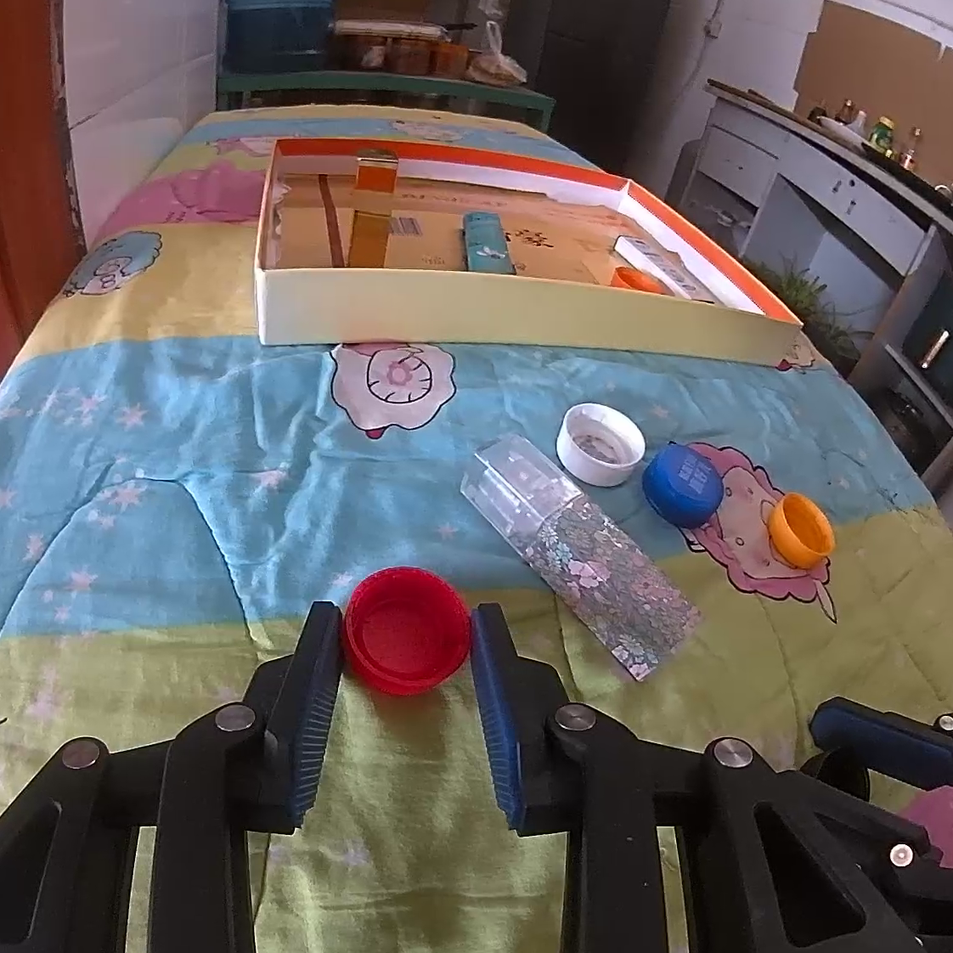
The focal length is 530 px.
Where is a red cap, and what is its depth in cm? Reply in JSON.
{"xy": [408, 648], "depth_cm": 12.1}
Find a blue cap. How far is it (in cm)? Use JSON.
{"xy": [681, 485], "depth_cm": 16.3}
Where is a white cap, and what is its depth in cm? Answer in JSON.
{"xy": [600, 442], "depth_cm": 18.0}
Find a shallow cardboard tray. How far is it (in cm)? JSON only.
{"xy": [505, 315], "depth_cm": 20.8}
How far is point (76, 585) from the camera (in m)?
0.122
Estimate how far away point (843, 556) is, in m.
0.168
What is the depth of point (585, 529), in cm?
13.7
